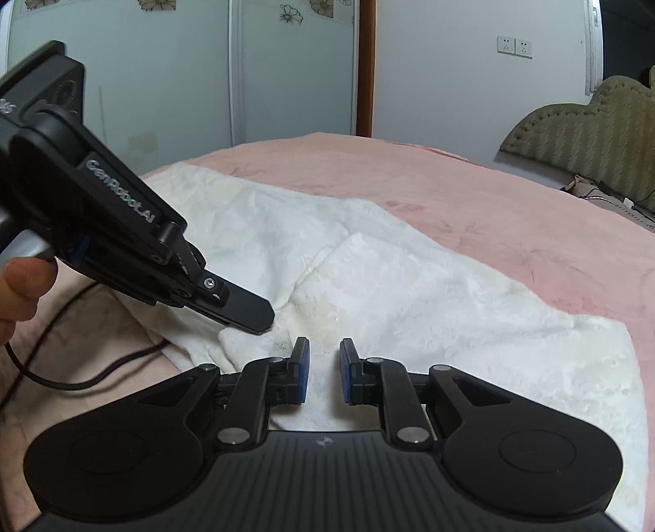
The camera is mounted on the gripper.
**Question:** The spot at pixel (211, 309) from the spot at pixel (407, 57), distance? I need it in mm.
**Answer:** Best guess: 1643mm.

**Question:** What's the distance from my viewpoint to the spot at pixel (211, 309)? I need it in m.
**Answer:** Roughly 0.142m from the viewpoint.

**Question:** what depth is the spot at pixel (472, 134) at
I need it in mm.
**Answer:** Maybe 1238mm.

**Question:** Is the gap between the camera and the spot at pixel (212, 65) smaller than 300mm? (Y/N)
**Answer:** N

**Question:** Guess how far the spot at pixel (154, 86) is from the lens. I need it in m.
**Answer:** 0.668m from the camera.

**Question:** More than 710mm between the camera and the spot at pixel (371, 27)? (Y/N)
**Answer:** Y

